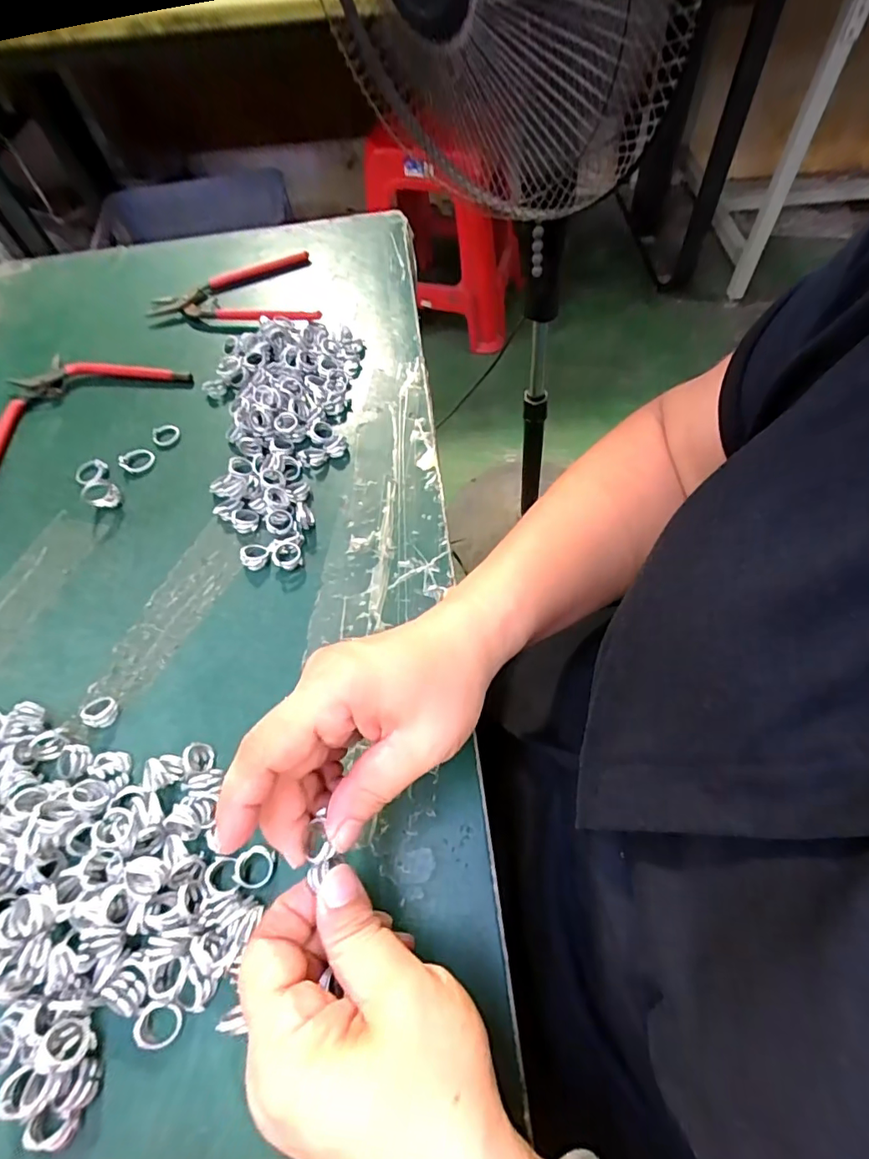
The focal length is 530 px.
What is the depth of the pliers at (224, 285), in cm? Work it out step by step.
Edges: (150, 317), (318, 313)
Real span across the view: about 15.0 cm
Apparent span = sqrt((318 - 150)^2 + (317 - 313)^2) = 168 px
Distance from the camera = focal length * real span / apparent span = 530 * 15.0 / 168 = 47.3 cm
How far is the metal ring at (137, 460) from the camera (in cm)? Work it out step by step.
Edges: (117, 461), (155, 461)
Real span across the view: about 2.8 cm
Apparent span = 155 - 117 = 38 px
Distance from the camera = focal length * real span / apparent span = 530 * 2.8 / 38 = 39.1 cm
